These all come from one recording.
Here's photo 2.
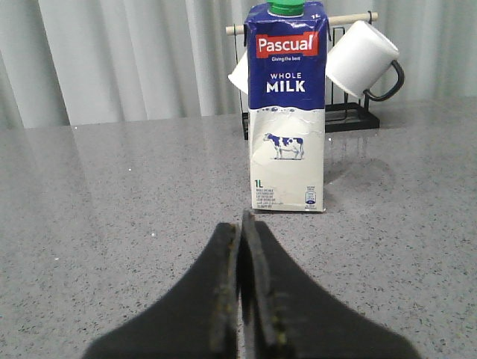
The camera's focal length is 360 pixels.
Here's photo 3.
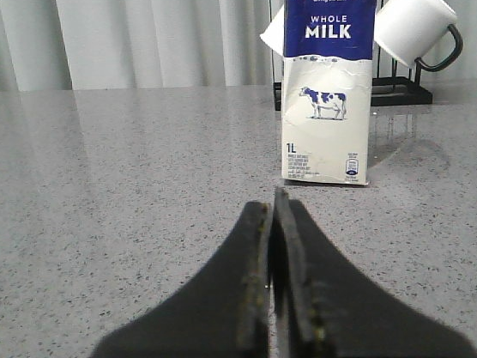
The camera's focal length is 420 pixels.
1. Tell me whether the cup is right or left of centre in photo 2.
Right.
